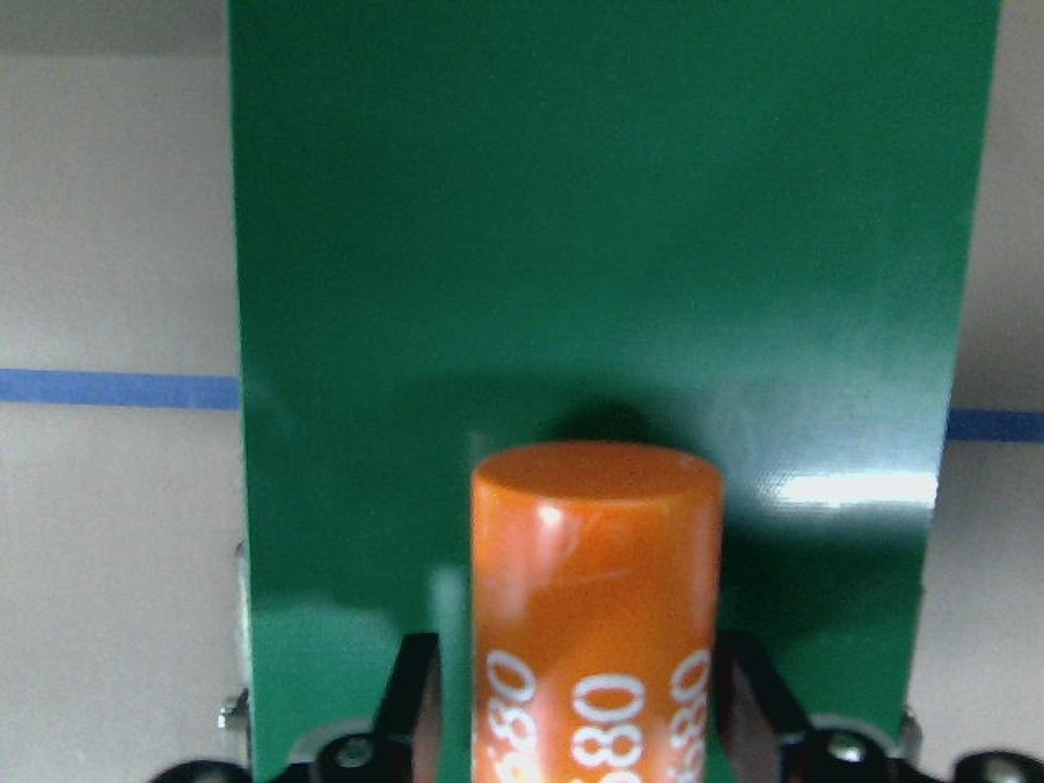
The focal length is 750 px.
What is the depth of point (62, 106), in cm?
21.0
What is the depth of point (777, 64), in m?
0.144
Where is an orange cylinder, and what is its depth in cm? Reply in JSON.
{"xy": [596, 537], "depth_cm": 12.7}
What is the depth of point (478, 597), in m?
0.143
